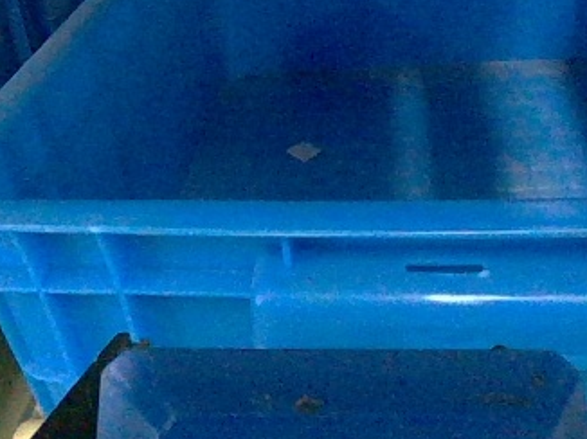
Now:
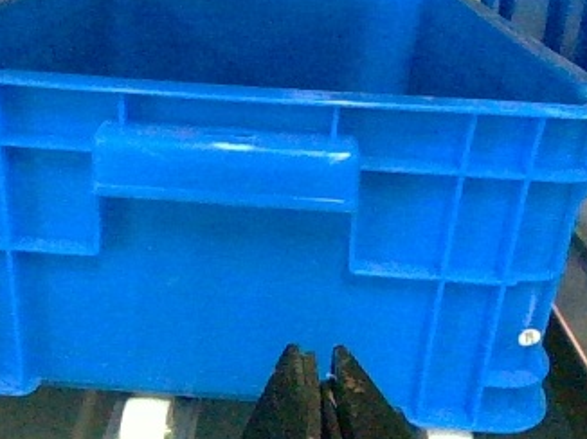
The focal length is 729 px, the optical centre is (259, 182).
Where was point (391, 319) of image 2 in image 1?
out of view
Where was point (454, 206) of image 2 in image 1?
out of view
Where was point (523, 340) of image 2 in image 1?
out of view
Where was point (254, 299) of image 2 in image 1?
hidden
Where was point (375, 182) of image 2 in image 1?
out of view
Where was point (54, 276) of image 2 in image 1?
hidden
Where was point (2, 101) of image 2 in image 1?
[121, 246]
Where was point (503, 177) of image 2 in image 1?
out of view
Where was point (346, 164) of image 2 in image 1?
out of view
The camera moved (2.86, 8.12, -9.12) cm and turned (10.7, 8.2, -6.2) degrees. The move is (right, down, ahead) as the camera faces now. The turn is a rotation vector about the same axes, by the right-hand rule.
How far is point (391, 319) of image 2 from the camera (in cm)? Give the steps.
Match in image 1: out of view, so can't triangulate
Depth by eye ≈ 32.1 cm
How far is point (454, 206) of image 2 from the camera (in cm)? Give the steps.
Match in image 1: out of view, so can't triangulate
Depth by eye ≈ 29.0 cm
